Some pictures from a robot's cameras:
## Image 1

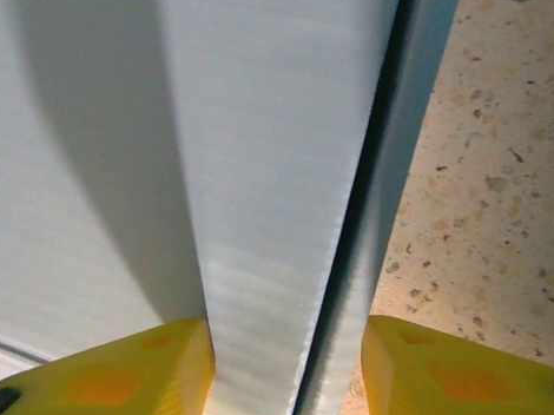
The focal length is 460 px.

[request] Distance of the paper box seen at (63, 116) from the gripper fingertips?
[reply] Approximately 6.3 centimetres.
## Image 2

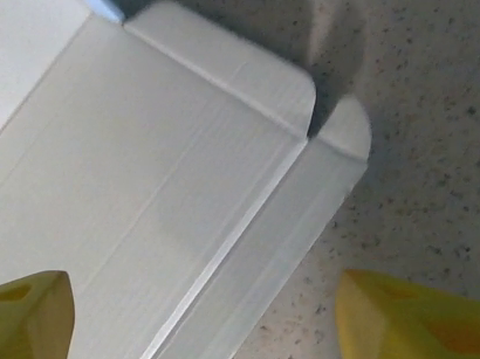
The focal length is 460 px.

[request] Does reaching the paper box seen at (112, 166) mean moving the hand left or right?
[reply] Looks like left.
